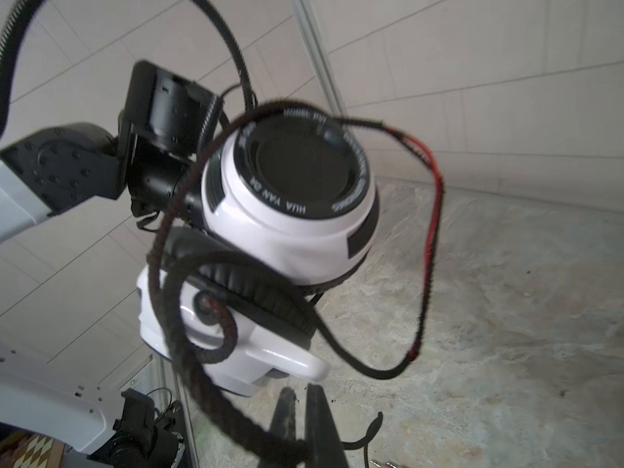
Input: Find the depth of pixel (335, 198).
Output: ~120 mm
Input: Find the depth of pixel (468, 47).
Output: ~466 mm
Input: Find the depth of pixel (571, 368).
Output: ~308 mm
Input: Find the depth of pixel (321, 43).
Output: ~701 mm
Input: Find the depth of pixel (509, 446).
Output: ~280 mm
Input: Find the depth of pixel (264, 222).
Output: ~110 mm
